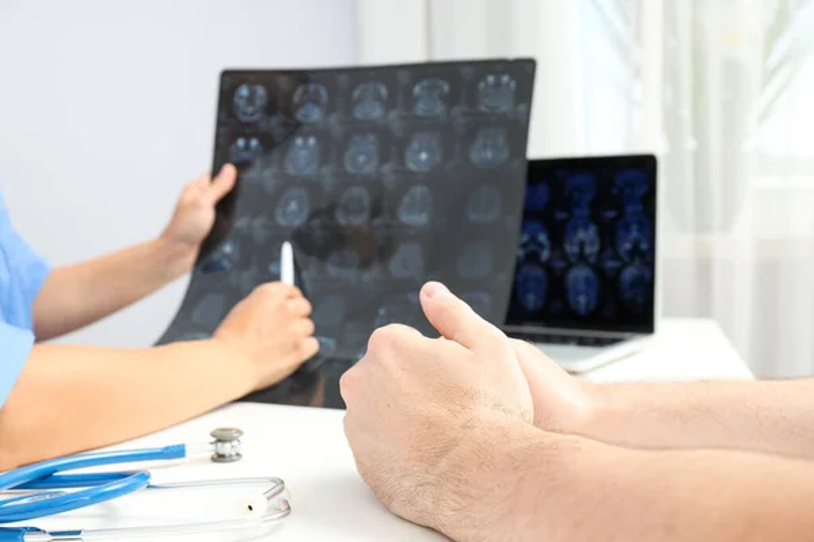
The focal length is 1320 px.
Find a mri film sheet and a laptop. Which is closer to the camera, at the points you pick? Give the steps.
Mri film sheet: pixel (365, 201), depth ≈ 126.4 cm
Laptop: pixel (588, 260), depth ≈ 146.3 cm
Depths: 126.4 < 146.3
Answer: mri film sheet
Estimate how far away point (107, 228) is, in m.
1.950
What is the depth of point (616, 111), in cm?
184.3
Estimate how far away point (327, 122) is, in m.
1.297
